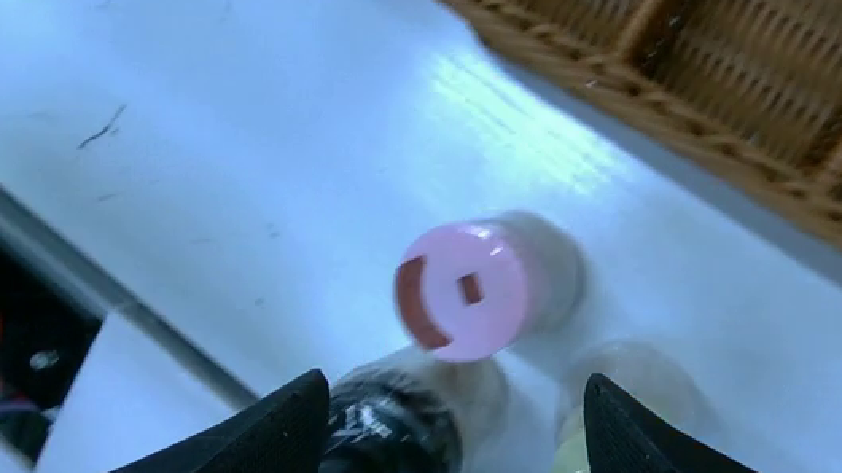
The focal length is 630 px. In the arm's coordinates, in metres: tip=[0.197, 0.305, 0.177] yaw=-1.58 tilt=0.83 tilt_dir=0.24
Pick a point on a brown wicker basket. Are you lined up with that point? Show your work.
Brown wicker basket: at (799, 58)
Going straight down, the gripper lands at: (508, 350)
Error right in the picture ≈ 0.104 m
Error up in the picture ≈ 0.115 m
Picture right, in the arm's axes = (cos(yaw), sin(yaw)) = (cos(-1.58), sin(-1.58)) = (-0.009, -1.000)
Picture up, in the arm's axes = (-sin(yaw), cos(yaw)) = (1.000, -0.009)
Move = error right × picture right + error up × picture up = 0.104 × (-0.009, -1.000) + 0.115 × (1.000, -0.009) = (0.114, -0.105) m
Goal = tip + move = (0.197, 0.305) + (0.114, -0.105) = (0.311, 0.200) m
Length of the move = √(0.114² + (-0.105)²) = 0.155 m
Lined up (within 0.02 m)? 0.155 ≥ 0.02, so no
